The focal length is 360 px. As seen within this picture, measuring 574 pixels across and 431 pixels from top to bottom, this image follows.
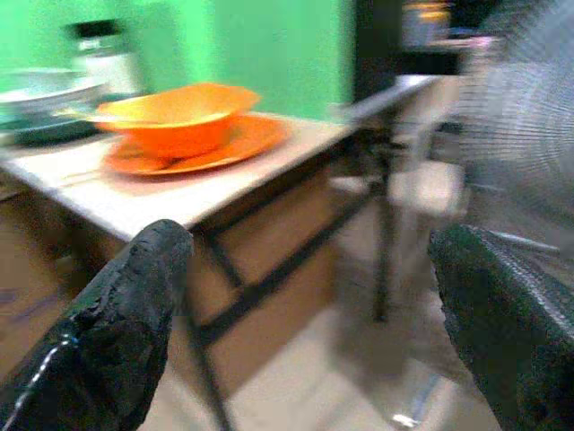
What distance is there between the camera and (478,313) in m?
0.077

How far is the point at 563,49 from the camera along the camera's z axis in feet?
1.223

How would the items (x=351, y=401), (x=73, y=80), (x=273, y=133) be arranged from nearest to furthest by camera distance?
1. (x=273, y=133)
2. (x=73, y=80)
3. (x=351, y=401)

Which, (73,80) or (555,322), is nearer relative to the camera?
(555,322)

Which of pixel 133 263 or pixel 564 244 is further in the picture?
pixel 564 244

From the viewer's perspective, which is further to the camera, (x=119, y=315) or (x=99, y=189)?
(x=99, y=189)

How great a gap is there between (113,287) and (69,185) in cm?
39.1

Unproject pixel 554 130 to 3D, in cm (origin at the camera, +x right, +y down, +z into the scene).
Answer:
(29.0, -8.8, 38.8)

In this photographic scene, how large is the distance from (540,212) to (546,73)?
17.1cm

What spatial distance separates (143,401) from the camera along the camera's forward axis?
0.232 feet

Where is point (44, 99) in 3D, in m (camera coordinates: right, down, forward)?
(-0.348, -0.162, 0.520)

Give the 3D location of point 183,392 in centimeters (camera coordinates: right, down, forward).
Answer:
(-25.2, 44.4, 88.7)

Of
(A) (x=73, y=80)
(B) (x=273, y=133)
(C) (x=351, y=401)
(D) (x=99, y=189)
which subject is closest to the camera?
(D) (x=99, y=189)

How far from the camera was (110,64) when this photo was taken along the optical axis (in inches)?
28.86

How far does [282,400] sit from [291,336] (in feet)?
0.500

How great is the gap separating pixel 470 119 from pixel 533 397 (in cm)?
48.8

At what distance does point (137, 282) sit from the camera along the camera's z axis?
7.0 cm

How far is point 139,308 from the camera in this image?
2.69 inches

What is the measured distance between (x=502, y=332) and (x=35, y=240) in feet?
3.275

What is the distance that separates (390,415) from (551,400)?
0.832 meters

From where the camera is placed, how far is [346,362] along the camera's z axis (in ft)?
2.852

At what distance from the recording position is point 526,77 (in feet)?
1.342

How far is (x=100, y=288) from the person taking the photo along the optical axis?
0.214ft
